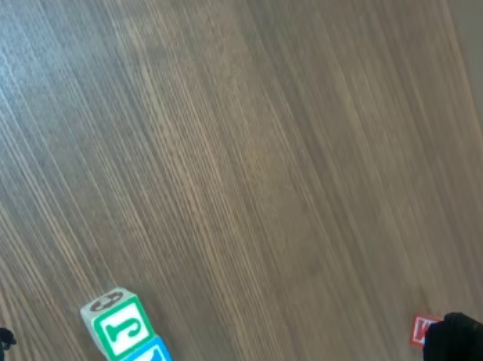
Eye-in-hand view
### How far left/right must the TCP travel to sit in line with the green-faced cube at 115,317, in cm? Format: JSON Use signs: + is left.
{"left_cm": 6.1}

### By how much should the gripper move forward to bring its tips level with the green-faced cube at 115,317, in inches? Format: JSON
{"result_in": 4.9}

